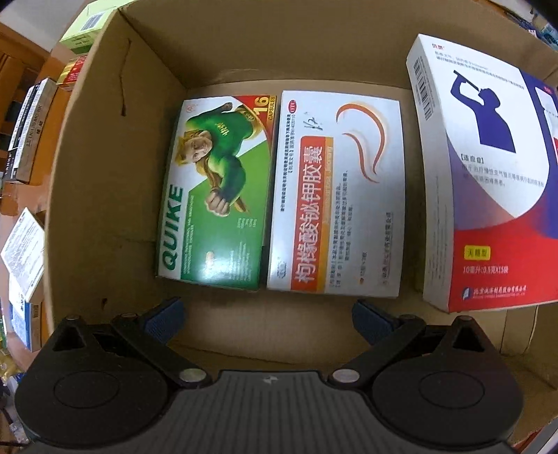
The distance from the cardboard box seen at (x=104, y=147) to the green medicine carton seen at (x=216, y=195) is 0.066 m.
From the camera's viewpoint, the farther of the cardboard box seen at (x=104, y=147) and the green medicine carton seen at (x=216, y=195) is the green medicine carton.
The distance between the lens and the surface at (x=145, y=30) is 0.098 m.
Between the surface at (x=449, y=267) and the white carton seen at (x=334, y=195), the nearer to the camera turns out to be the surface at (x=449, y=267).
